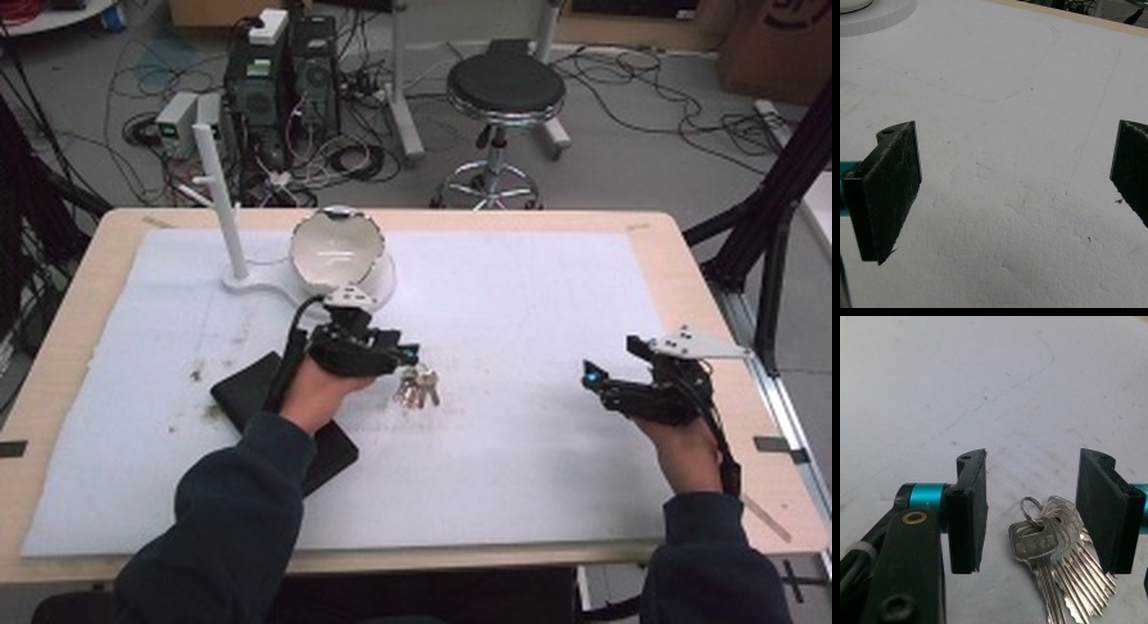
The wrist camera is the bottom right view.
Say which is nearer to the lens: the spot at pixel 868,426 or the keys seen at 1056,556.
keys seen at 1056,556
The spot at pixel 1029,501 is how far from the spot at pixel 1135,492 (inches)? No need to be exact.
3
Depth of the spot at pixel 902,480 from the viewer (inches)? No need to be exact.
6
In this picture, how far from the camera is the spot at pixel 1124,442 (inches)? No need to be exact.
8
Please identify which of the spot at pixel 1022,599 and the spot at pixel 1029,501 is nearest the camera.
spot at pixel 1022,599
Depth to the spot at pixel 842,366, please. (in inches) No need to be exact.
7
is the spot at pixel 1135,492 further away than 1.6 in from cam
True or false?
True.
